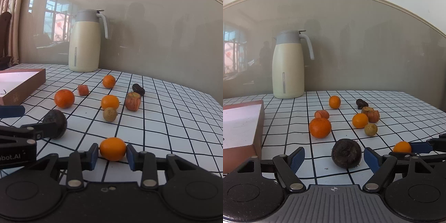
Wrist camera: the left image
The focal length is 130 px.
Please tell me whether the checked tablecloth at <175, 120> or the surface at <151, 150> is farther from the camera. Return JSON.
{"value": "checked tablecloth at <175, 120>"}

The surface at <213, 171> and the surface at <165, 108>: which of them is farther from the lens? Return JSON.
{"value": "surface at <165, 108>"}

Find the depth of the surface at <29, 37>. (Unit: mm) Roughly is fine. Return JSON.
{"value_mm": 587}

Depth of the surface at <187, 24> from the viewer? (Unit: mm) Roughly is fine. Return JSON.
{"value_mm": 411}

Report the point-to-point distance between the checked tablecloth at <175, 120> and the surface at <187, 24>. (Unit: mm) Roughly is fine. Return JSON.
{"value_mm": 495}

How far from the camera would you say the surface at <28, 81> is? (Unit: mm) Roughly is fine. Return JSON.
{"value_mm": 269}

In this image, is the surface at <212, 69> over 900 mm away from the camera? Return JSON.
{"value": false}

